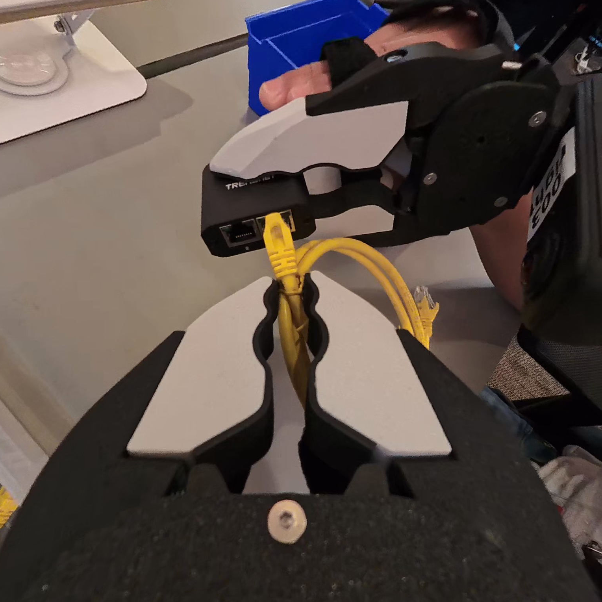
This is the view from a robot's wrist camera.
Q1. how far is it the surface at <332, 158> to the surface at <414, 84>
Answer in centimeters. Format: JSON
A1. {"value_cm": 4.0}

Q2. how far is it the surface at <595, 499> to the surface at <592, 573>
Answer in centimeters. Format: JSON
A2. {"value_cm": 7.4}

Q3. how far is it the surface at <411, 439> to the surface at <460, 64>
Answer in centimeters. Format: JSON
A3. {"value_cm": 12.8}

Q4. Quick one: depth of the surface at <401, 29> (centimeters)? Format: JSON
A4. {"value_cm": 17.0}

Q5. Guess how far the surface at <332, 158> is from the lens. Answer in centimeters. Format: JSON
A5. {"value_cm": 14.3}

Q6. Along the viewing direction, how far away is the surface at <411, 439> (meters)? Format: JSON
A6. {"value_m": 0.066}

